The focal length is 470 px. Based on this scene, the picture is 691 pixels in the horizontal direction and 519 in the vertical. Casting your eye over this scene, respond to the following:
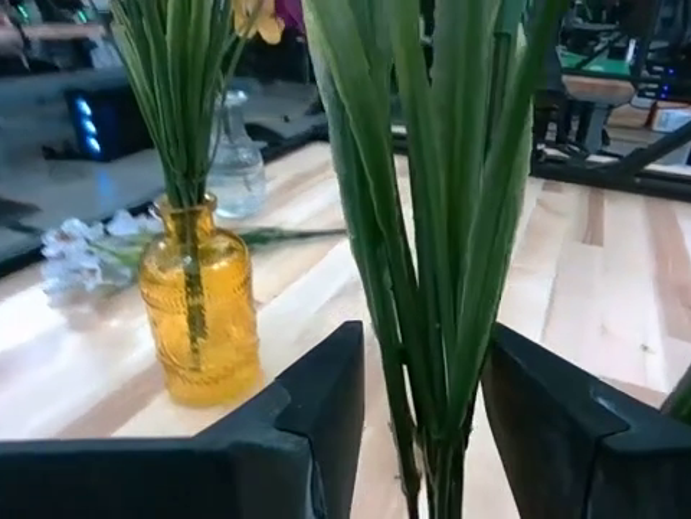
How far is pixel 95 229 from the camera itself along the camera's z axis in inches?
16.29

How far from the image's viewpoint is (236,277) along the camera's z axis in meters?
0.282

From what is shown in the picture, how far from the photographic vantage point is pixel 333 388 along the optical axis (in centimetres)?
7.2

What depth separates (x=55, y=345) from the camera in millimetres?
346

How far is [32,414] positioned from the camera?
0.943 feet

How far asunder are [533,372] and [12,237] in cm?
277.1

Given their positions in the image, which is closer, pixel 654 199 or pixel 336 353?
pixel 336 353

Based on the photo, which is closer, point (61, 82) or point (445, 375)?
point (445, 375)

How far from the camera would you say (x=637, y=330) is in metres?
0.365

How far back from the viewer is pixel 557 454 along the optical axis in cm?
6.6

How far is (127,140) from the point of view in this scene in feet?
11.353

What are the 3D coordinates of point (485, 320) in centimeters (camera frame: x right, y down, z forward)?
(2.6, 1.1, 8.5)

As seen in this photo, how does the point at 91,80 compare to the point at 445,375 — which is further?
the point at 91,80

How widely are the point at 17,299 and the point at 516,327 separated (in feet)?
1.329

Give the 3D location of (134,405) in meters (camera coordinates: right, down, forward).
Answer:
(-0.129, 0.090, 0.293)

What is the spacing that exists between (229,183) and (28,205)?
2.671 m

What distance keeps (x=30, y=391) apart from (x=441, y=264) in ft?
1.045
